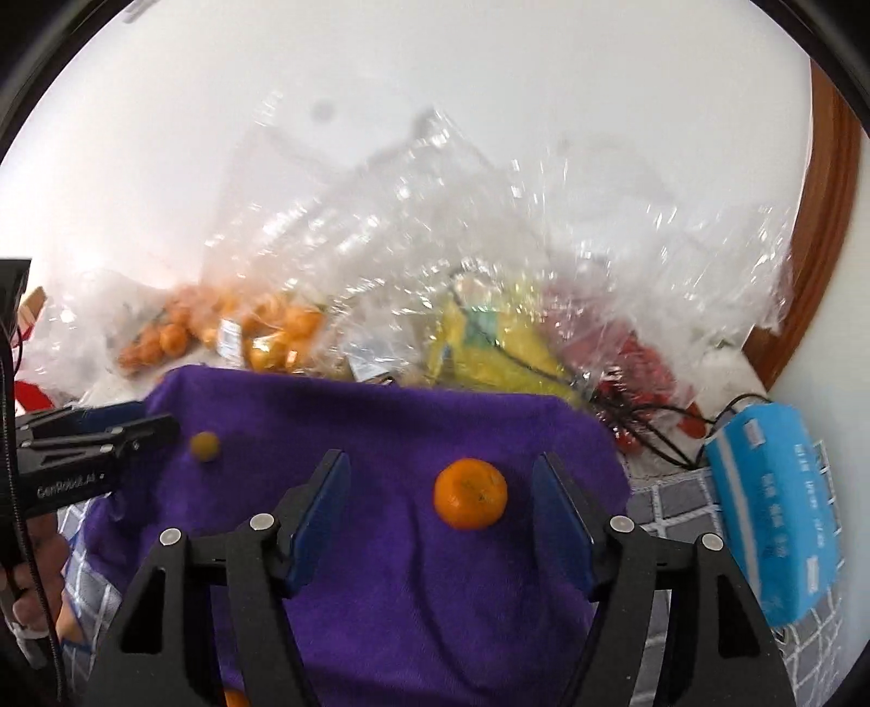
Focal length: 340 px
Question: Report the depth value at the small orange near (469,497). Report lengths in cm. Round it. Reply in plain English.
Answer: Seen from the camera, the small orange near (469,497) lies at a depth of 17 cm.

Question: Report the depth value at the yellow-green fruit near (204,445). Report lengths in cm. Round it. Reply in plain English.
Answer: Seen from the camera, the yellow-green fruit near (204,445) lies at a depth of 21 cm.

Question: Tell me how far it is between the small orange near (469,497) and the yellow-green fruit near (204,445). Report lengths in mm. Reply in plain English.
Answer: The small orange near (469,497) and the yellow-green fruit near (204,445) are 201 mm apart.

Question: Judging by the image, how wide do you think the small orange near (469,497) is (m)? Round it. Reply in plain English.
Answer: To grasp the small orange near (469,497), the gripper must open about 0.04 m.

